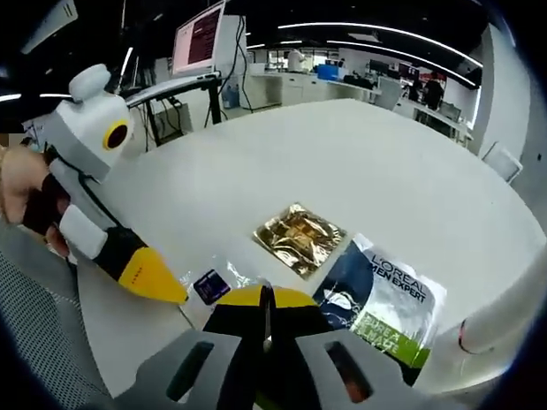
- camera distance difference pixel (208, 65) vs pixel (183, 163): 10.6 cm
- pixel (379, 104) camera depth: 153.6 cm
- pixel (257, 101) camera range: 321.5 cm
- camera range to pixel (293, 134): 36.0 cm
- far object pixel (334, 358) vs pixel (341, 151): pixel (341, 151)
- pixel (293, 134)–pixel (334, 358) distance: 37.1 cm
